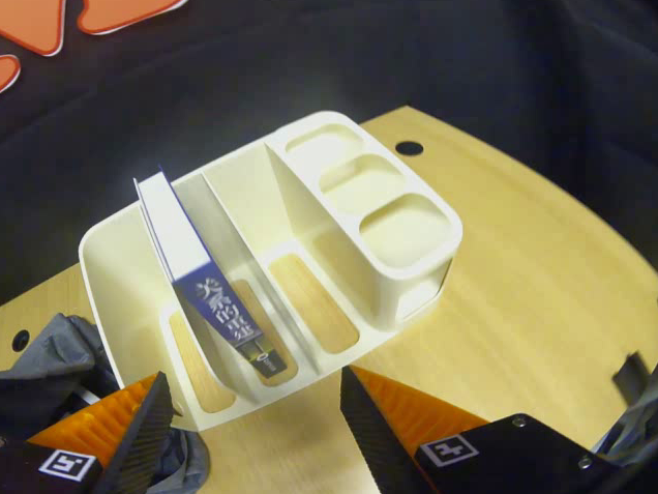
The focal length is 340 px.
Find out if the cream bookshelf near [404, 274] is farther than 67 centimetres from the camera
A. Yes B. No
B
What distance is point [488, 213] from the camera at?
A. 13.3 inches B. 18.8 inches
B
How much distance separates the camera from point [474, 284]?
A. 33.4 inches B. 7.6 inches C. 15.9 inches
C
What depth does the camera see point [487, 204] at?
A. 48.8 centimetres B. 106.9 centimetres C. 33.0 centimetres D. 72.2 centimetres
A
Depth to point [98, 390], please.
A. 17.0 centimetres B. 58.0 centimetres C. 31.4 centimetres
C
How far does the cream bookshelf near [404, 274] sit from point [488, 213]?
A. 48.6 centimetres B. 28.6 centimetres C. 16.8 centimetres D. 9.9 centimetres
B
